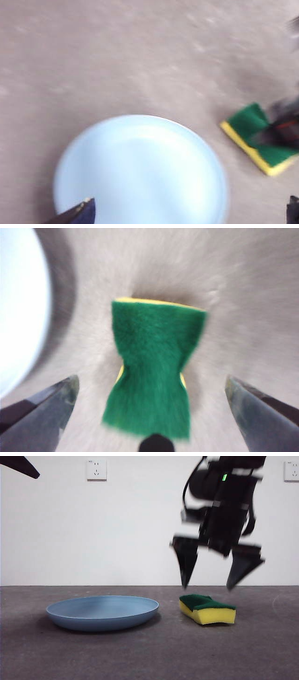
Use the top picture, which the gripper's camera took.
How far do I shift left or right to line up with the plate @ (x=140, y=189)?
6.3 cm left.
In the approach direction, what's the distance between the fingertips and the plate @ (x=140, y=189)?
22.4 cm.
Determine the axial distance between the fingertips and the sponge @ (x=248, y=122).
31.4 cm.
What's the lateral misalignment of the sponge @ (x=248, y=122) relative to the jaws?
8.2 cm right.
